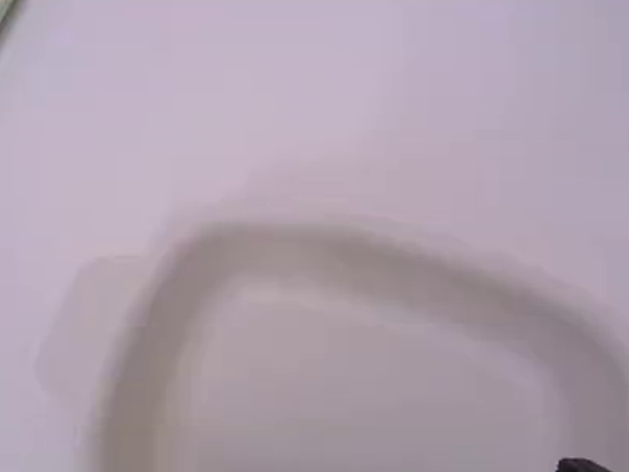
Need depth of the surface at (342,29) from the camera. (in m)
0.336 m
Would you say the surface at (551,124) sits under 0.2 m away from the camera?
No
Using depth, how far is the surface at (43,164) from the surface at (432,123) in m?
0.191 m
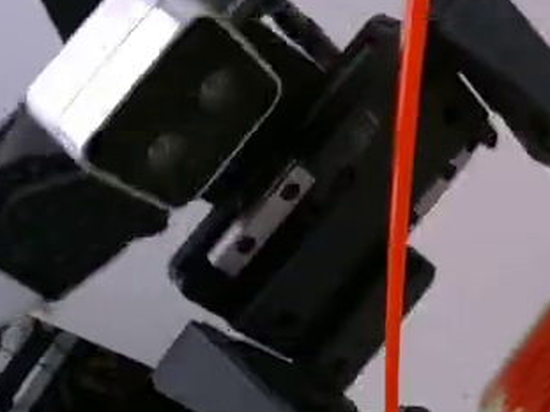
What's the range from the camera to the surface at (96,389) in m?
2.077 m
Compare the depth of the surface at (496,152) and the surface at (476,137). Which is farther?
The surface at (496,152)
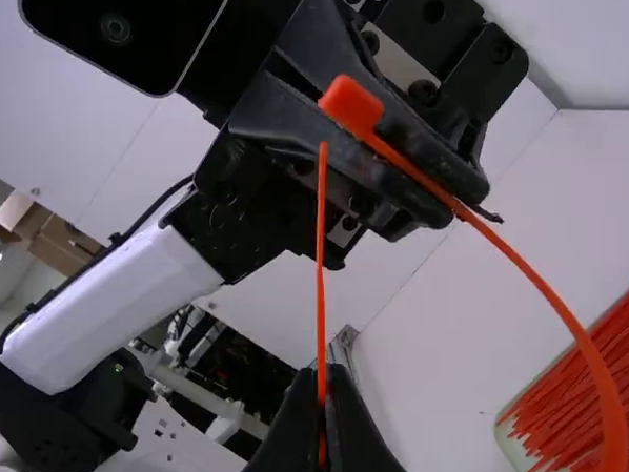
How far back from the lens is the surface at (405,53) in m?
0.118 m
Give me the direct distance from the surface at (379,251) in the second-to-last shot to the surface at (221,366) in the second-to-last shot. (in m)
0.062 m
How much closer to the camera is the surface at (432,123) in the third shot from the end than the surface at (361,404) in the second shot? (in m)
0.456 m
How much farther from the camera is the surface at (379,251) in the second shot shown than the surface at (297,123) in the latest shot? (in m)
0.120 m
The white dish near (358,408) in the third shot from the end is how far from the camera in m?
0.250 m
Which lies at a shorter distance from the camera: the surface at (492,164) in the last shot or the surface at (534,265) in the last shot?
The surface at (534,265) in the last shot
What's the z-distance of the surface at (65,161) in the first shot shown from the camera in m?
0.298 m
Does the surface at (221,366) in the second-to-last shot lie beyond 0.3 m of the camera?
No
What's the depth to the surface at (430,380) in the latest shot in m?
0.647 m
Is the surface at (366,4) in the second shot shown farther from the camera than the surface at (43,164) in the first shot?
Yes
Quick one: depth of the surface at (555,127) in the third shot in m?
0.781 m
